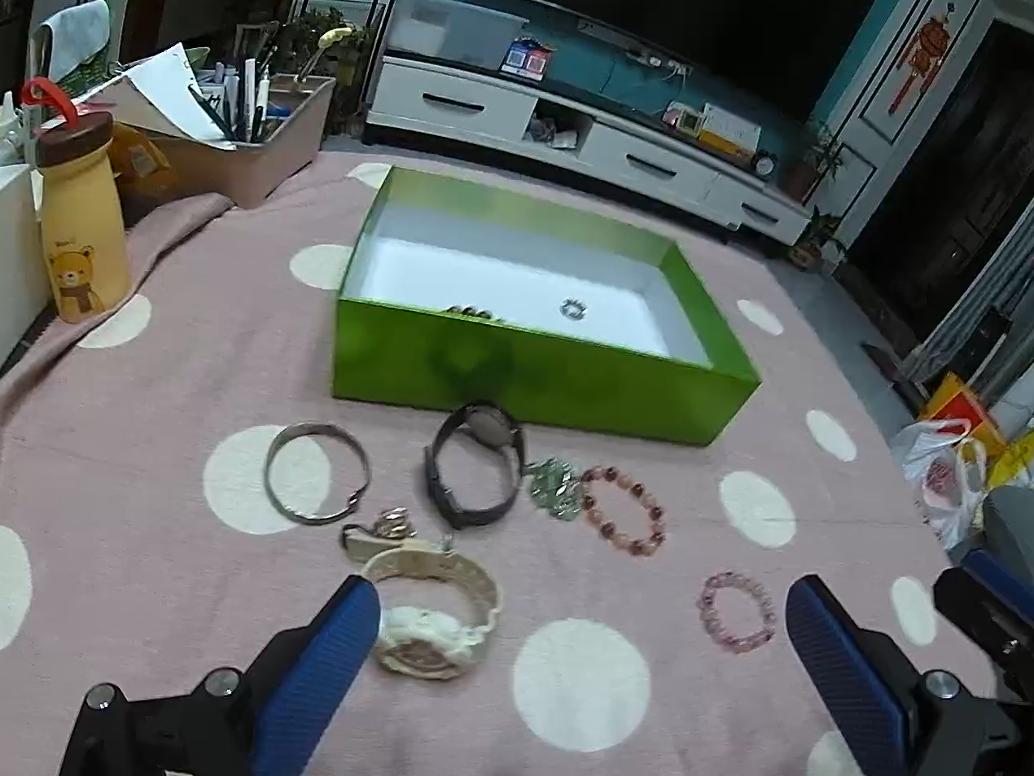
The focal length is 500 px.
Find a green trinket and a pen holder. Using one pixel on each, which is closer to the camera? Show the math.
Green trinket: at (553, 486), depth ≈ 29.0 cm
Pen holder: at (256, 140), depth ≈ 33.9 cm
Comparison: 29.0 < 33.9
Answer: green trinket
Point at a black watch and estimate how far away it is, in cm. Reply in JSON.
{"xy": [473, 467], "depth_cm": 28.6}
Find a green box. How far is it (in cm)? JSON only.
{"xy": [532, 376], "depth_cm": 29.3}
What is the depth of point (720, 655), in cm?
26.2
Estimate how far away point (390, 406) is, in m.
0.290
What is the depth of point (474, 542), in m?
0.254
